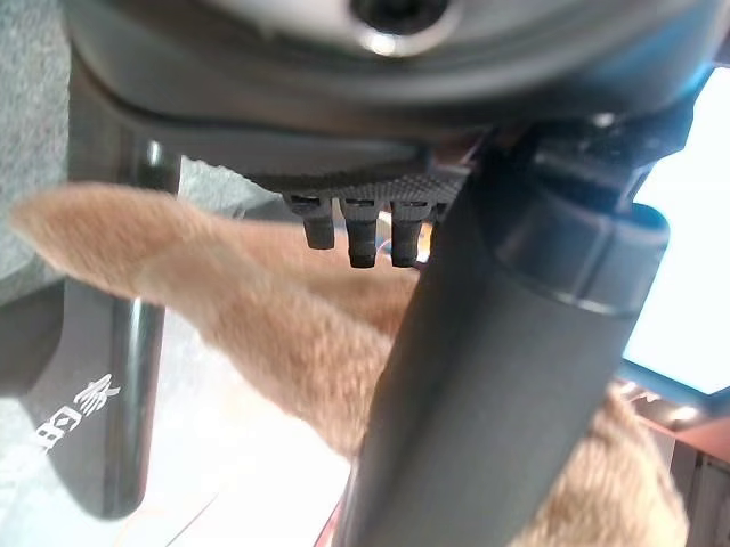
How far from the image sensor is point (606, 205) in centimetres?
5.2

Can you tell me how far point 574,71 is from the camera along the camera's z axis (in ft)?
0.146

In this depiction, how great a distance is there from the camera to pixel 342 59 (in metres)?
0.045

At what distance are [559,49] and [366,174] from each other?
3.7 centimetres

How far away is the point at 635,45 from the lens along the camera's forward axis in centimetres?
4.2

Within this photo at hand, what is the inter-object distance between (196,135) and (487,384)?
68mm

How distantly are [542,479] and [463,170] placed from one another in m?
0.069

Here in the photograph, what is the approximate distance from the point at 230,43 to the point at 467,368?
63 mm

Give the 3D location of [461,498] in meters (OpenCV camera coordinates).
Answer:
(0.018, 0.049, 0.082)

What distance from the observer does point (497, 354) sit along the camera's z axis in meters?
0.064

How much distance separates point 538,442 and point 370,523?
0.050m

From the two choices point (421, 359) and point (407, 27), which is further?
point (421, 359)

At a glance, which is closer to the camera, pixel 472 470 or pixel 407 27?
pixel 407 27

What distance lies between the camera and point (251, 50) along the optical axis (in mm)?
44

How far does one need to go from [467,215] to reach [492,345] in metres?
0.024

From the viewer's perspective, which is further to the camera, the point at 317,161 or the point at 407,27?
the point at 317,161

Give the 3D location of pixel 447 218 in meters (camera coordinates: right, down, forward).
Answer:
(0.013, -0.014, 0.069)

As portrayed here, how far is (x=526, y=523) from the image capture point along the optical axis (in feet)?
0.285

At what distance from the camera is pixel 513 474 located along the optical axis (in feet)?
0.253

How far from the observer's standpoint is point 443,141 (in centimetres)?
5.6

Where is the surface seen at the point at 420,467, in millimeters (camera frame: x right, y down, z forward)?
(9, 42, 82)
